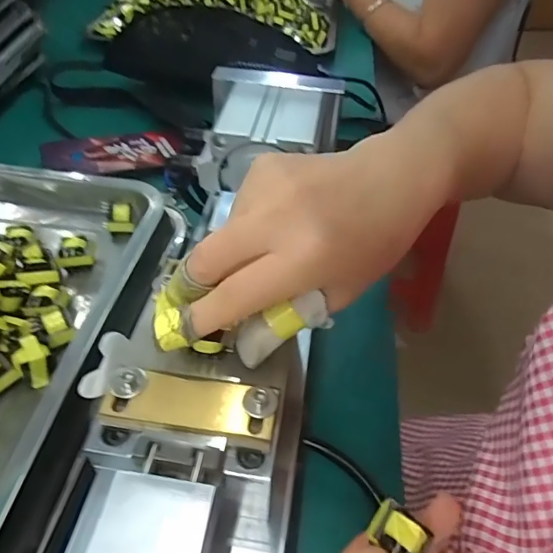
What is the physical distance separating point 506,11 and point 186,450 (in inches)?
34.61

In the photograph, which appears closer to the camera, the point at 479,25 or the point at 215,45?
the point at 215,45

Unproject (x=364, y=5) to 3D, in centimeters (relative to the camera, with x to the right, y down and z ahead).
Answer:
(14.3, -43.9, 80.5)

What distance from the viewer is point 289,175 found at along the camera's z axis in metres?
0.20

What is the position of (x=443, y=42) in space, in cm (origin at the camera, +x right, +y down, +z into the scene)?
(27.8, -38.9, 82.5)

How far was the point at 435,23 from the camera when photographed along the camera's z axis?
0.80 m

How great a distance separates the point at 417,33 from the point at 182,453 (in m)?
0.82

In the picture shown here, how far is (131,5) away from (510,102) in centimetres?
67.8

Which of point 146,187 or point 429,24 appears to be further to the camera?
point 429,24

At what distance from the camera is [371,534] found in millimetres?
216

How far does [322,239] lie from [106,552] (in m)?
0.14

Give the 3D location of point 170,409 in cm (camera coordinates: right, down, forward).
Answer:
(-4.7, 5.9, 21.9)

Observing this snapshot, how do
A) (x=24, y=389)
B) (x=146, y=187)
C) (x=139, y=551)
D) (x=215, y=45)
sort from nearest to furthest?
(x=139, y=551)
(x=24, y=389)
(x=146, y=187)
(x=215, y=45)

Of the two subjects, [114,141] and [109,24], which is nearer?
[114,141]

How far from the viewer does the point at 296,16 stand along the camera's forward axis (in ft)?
2.53

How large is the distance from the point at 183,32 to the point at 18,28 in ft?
0.73

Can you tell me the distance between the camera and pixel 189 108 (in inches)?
24.69

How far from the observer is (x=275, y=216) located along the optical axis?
196 millimetres

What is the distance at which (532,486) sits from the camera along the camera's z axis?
0.24 meters

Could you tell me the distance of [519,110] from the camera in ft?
0.98

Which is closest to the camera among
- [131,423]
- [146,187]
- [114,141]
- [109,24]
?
[131,423]

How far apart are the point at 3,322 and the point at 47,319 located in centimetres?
2.5

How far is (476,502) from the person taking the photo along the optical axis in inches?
10.64
